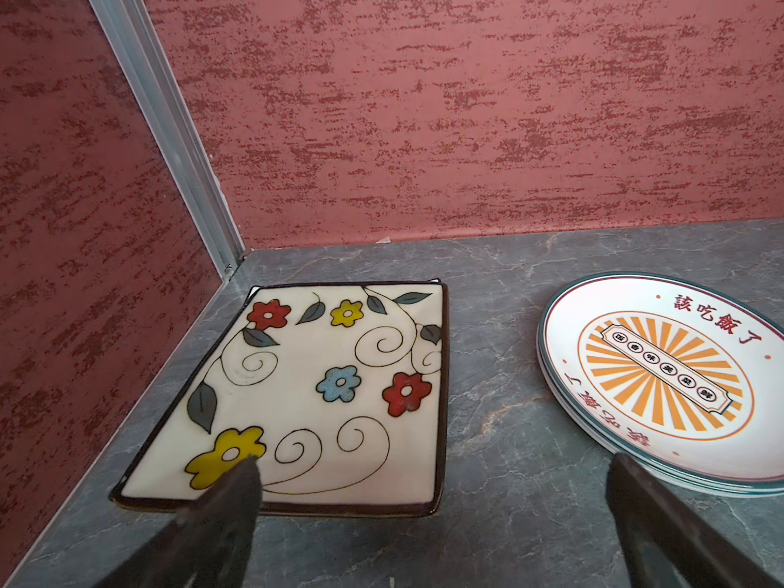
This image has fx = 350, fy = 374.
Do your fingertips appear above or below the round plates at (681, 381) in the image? below
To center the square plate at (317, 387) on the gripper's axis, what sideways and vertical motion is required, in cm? 9.3 centimeters left and 11.8 centimeters down
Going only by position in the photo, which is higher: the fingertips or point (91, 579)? the fingertips
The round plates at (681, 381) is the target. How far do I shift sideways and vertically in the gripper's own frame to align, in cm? 20.2 centimeters right and 10.9 centimeters down
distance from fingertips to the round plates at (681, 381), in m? 0.275 meters
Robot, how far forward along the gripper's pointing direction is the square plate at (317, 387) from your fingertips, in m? 0.159 meters
